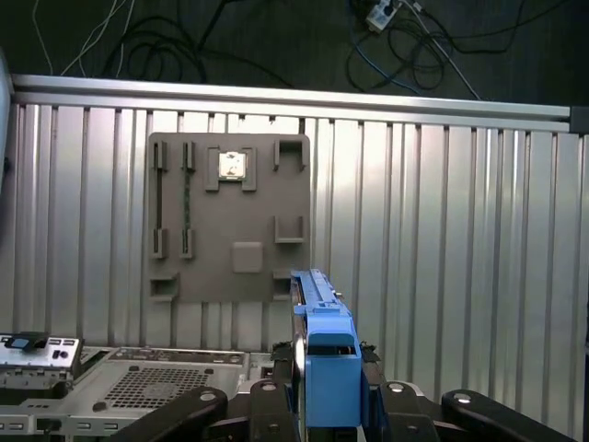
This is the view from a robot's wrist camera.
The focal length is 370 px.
* **the grey fixture plate @ 249,267 measured width:** 8.0in
* **the ribbed bench @ 442,239 distance from viewpoint:** 19.6in
* **camera-to-grey fixture plate @ 249,267 distance:** 18.5in
